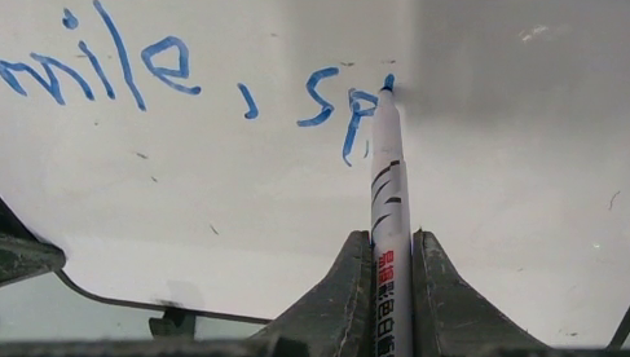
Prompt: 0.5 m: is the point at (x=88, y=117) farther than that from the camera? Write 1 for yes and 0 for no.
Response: 0

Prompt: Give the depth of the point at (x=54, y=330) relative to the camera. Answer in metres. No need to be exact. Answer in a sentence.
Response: From the look of it, the point at (x=54, y=330) is 0.37 m from the camera.

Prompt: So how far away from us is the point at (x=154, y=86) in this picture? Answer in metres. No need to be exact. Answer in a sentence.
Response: The camera depth at the point at (x=154, y=86) is 0.20 m.

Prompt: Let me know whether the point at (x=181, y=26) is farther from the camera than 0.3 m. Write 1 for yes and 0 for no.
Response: 0

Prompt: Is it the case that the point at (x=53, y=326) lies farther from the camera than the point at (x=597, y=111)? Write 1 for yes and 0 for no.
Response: 1

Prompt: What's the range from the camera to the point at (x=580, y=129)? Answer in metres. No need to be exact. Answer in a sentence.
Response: The point at (x=580, y=129) sits 0.16 m from the camera.

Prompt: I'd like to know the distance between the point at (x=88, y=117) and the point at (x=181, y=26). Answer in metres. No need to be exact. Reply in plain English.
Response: Straight-line distance, the point at (x=88, y=117) to the point at (x=181, y=26): 0.07 m.

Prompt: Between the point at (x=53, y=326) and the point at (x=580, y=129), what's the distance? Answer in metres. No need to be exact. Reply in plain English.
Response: Straight-line distance, the point at (x=53, y=326) to the point at (x=580, y=129): 0.34 m.

